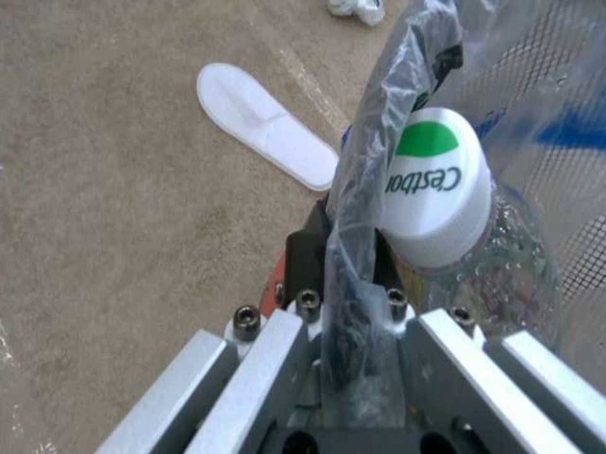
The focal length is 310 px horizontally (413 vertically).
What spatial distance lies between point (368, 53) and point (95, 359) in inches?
26.35

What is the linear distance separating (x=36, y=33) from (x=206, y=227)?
0.38 metres

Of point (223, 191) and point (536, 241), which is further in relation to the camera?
point (223, 191)

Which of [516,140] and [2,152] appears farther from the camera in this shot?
[2,152]

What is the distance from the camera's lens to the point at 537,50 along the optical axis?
0.14 meters

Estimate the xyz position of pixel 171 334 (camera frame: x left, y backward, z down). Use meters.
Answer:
(0.162, -0.378, 0.100)

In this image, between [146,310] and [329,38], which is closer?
[146,310]

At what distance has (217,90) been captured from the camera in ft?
1.76

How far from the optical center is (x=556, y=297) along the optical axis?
0.17 meters

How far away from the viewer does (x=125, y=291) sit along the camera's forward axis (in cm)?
38.4

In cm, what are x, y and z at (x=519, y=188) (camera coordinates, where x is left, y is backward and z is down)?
(-12.8, -18.0, -1.7)

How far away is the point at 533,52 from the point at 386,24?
711 millimetres

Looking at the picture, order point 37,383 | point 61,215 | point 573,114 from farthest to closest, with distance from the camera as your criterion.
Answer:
point 61,215
point 37,383
point 573,114

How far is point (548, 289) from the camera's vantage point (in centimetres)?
17.4

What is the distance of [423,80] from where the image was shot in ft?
0.38

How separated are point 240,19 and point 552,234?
62.7cm

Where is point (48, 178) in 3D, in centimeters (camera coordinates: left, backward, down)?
(34.3, -41.2, -5.0)

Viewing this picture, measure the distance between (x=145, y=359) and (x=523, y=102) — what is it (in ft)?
1.31

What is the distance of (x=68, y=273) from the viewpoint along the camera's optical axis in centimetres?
37.5

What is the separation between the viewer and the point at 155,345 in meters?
0.37

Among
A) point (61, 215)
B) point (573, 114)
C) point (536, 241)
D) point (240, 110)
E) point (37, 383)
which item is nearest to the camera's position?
point (573, 114)

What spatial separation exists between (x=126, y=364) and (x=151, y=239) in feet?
0.40

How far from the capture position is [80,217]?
1.323 ft
